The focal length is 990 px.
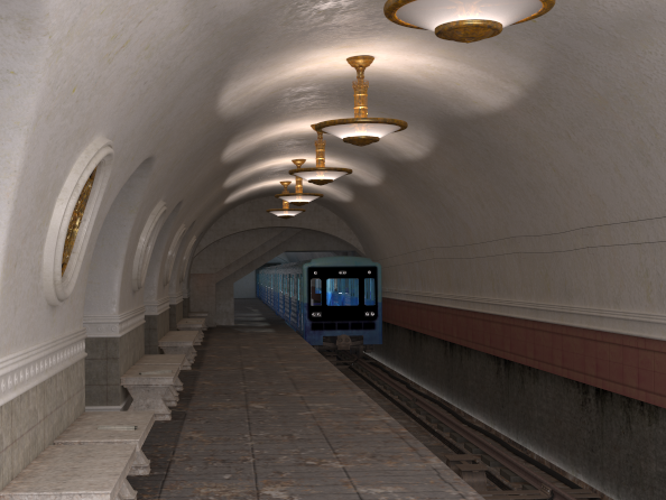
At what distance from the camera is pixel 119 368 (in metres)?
11.2

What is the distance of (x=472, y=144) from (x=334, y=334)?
14155 mm

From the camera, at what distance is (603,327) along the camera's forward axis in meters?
11.6

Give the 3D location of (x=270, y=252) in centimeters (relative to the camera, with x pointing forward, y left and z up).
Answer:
(3240, 204, -9)

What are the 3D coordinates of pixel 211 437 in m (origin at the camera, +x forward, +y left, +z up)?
(10.10, 1.25, -1.92)

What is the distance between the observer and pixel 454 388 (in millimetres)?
19777

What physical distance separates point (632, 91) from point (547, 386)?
6254 mm

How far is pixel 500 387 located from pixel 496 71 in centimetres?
743

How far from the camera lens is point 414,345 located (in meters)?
24.0

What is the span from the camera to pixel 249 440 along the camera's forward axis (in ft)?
32.7

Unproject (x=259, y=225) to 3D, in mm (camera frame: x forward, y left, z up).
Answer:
(29909, 2218, 725)

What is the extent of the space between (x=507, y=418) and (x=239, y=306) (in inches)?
1378

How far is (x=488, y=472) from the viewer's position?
1366cm

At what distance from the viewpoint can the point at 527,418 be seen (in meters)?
15.0

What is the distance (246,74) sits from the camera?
9.94 m

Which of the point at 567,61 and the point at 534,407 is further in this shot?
the point at 534,407

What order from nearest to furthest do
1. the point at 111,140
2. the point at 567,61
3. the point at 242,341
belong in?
the point at 111,140
the point at 567,61
the point at 242,341

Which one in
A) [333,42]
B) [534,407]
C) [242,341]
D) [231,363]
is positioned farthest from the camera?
[242,341]

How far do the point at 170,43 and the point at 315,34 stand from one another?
2.87 meters

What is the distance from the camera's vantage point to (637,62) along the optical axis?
324 inches

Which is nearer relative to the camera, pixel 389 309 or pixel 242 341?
pixel 242 341

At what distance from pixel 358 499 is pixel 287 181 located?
1827 centimetres

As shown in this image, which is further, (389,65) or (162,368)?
(162,368)
